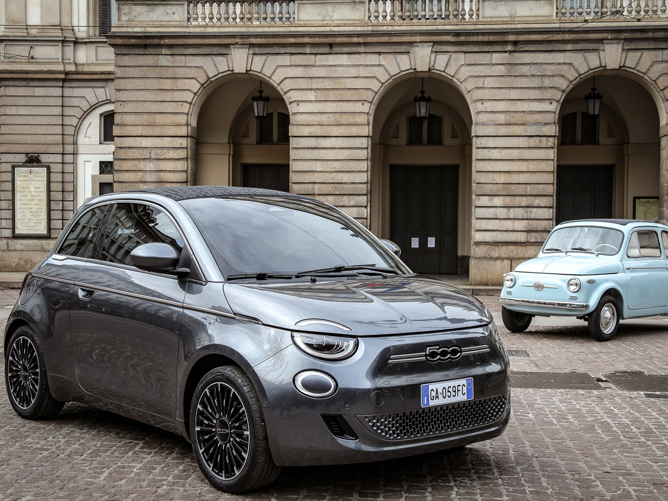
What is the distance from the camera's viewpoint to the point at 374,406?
392 cm

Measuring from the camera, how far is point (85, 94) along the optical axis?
88.2ft

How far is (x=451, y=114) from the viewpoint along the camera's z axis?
25.0m

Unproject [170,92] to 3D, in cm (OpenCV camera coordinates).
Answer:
(-445, -431, 2198)

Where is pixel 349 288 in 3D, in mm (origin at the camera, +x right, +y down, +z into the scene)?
(86, 215, 4535)

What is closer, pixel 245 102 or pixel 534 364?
pixel 534 364

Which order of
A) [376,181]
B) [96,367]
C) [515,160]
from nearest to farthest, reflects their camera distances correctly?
[96,367] → [515,160] → [376,181]

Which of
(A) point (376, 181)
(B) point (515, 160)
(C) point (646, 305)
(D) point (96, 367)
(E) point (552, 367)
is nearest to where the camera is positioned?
(D) point (96, 367)

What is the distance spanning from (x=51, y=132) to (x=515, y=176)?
50.4 feet

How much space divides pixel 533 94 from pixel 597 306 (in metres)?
11.3

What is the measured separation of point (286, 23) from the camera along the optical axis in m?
21.5

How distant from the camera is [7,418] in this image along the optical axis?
6051 mm

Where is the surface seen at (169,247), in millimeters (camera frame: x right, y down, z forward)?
(-969, -17, 4746)

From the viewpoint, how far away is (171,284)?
15.6 ft

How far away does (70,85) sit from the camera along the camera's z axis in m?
26.8

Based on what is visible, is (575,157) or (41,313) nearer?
(41,313)

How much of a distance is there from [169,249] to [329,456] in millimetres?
1586

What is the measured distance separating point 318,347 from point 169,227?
159 cm

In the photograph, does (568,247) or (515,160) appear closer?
(568,247)

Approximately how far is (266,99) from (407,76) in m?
4.01

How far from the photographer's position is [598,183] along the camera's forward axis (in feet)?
81.3

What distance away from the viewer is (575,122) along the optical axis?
24.8m

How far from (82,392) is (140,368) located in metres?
0.81
